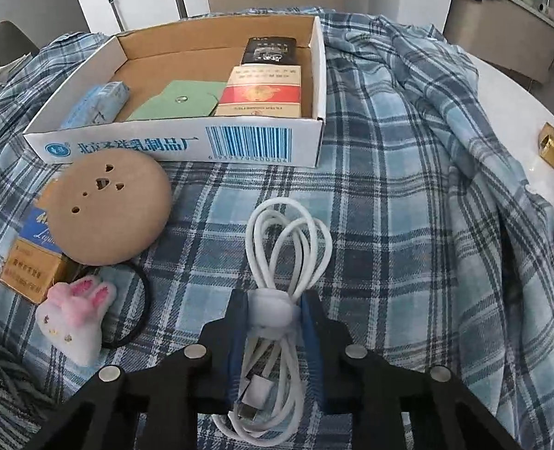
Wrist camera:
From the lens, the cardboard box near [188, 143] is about 0.163 meters away.
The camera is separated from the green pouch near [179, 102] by 0.208 meters.
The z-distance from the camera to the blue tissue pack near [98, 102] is 0.189 meters.
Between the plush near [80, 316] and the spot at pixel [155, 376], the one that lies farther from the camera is the plush near [80, 316].
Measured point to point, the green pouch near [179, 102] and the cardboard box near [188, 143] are 0.073 meters apart.
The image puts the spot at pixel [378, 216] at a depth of 0.157 meters.
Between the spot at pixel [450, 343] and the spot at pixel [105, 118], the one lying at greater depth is the spot at pixel [105, 118].
